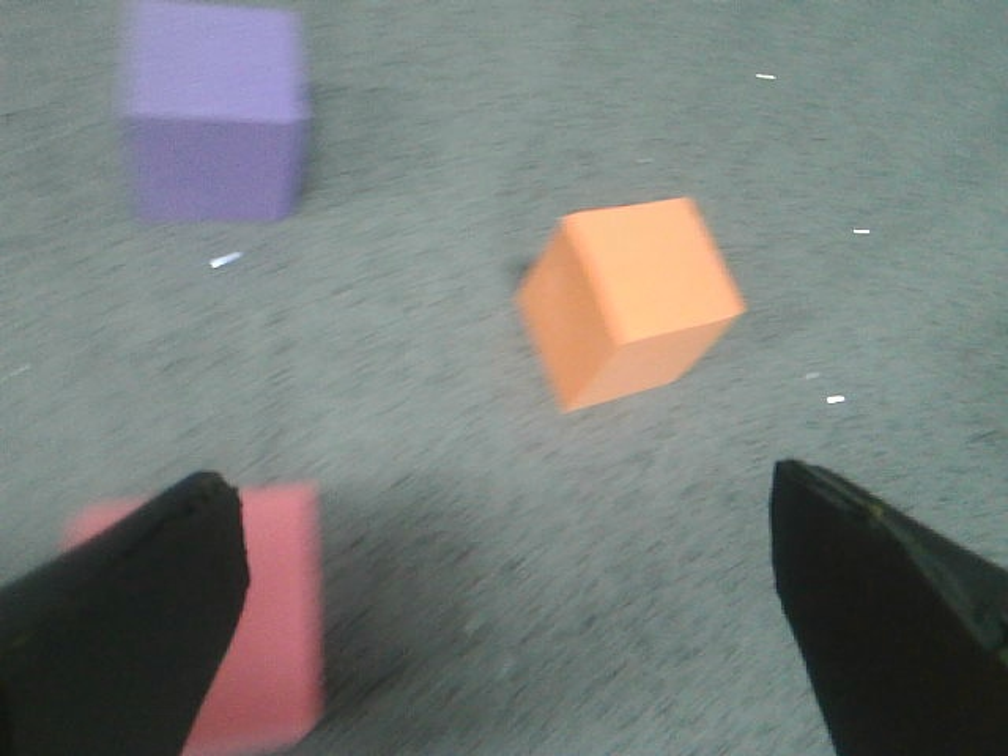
A rope from the camera is just long enough to reach the orange cube @ (x=630, y=301). Would it reach the red-pink cube @ (x=270, y=616) too?
yes
Someone says the red-pink cube @ (x=270, y=616) is nearer to the camera than the orange cube @ (x=630, y=301). Are they right?
yes
The arm nudges the purple cube @ (x=213, y=128) directly toward the orange cube @ (x=630, y=301). In which image direction does the purple cube @ (x=213, y=128) move, right or left?
right
Viewed from the camera, which direction does the red-pink cube @ (x=270, y=616) move if it trades places with the orange cube @ (x=630, y=301): left or right?
right
Gust hitting the purple cube @ (x=213, y=128) on its outward-facing side: would it move left or right in the photo?
right
